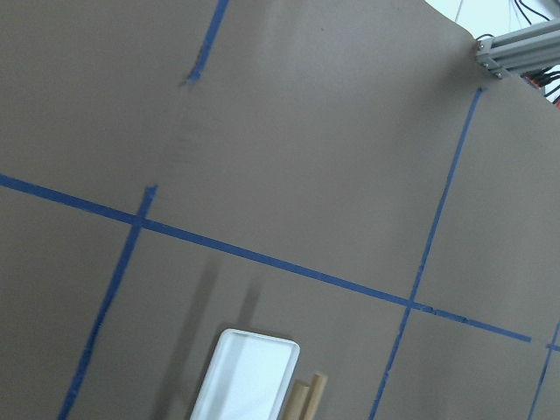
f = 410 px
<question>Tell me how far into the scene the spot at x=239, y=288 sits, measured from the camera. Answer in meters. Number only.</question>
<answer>0.477</answer>
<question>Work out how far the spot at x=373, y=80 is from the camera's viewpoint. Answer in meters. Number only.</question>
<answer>0.533</answer>
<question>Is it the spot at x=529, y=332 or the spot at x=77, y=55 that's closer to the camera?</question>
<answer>spot at x=77, y=55</answer>
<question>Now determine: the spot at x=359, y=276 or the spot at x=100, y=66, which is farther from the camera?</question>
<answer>spot at x=359, y=276</answer>
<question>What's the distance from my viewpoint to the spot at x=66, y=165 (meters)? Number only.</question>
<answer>0.385</answer>
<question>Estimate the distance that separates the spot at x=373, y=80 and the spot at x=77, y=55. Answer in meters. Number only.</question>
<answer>0.348</answer>
